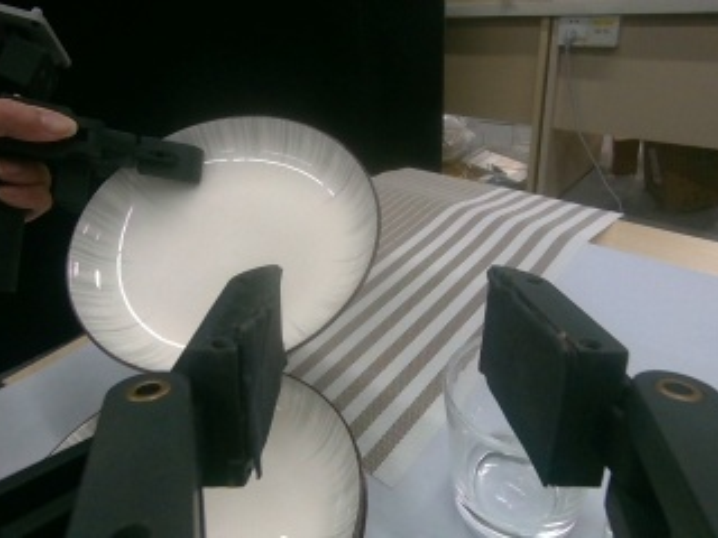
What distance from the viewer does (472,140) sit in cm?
242.7

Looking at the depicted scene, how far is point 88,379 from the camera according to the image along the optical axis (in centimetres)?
37.8

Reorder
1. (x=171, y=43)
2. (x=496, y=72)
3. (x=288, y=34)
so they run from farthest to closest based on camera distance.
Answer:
(x=496, y=72) → (x=288, y=34) → (x=171, y=43)

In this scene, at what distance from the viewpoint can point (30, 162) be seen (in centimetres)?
28.6

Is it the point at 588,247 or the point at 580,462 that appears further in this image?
the point at 588,247

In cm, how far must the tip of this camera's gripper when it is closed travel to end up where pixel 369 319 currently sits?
29.3

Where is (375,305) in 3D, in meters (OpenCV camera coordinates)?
(0.014, 0.032, 0.418)

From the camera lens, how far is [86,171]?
299 millimetres

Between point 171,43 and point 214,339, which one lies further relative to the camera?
point 171,43

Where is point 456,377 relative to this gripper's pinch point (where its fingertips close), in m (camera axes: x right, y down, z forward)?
(0.042, 0.046, 0.125)

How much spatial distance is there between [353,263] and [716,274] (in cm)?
35.2

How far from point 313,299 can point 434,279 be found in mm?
187

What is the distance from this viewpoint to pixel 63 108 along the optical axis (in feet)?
0.910

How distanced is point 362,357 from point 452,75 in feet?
5.707

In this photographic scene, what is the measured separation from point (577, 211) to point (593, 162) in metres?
1.783

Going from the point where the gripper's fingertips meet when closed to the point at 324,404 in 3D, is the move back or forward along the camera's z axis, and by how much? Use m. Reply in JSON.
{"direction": "forward", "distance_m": 0.169}

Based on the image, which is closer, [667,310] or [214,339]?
[214,339]

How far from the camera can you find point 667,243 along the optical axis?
0.484 metres

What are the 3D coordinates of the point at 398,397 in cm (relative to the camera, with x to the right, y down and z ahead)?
(2.6, 8.7, 33.0)

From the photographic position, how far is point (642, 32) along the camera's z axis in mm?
1404

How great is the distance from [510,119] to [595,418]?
189.9cm

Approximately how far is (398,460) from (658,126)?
1614 mm

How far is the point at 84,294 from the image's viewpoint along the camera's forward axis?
275 millimetres

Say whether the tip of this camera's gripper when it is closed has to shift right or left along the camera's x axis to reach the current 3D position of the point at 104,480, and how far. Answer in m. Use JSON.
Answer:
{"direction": "left", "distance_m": 0.031}

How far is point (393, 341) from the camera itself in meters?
0.376

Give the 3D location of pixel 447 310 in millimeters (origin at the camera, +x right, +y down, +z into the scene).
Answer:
(72, 34, 403)

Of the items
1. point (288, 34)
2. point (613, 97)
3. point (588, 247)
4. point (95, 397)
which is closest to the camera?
point (95, 397)
